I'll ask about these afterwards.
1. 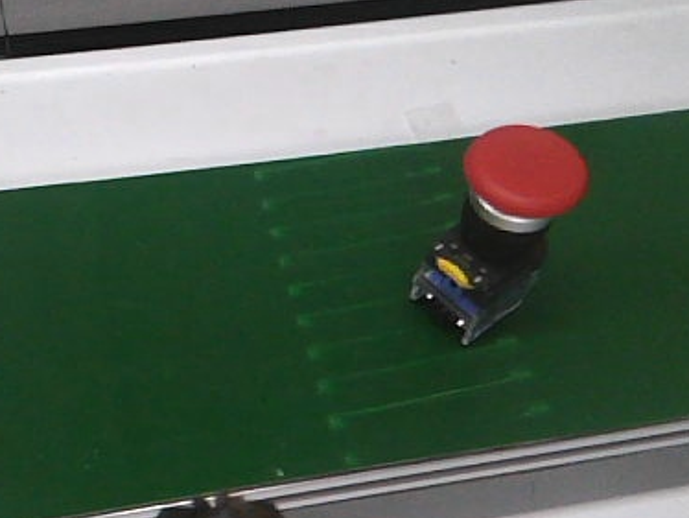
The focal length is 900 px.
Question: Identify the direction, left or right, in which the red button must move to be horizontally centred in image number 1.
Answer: left

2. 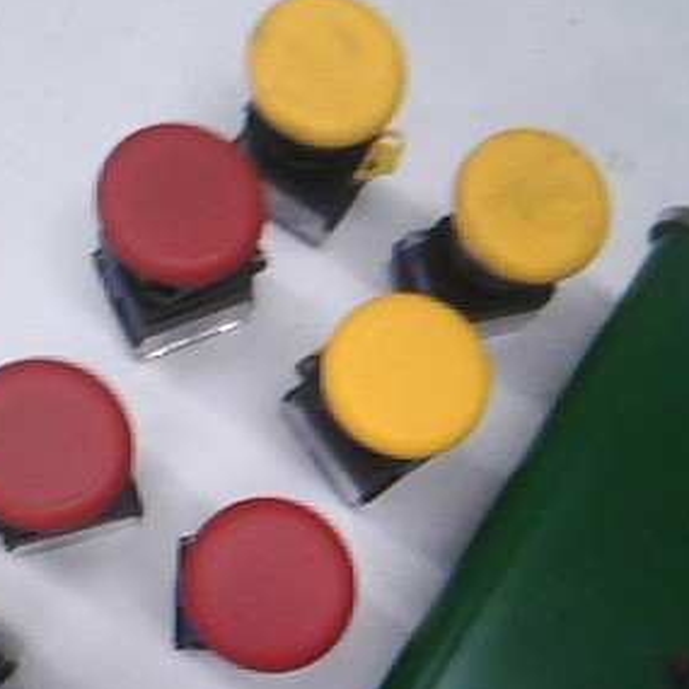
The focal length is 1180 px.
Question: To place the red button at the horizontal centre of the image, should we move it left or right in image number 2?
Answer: right

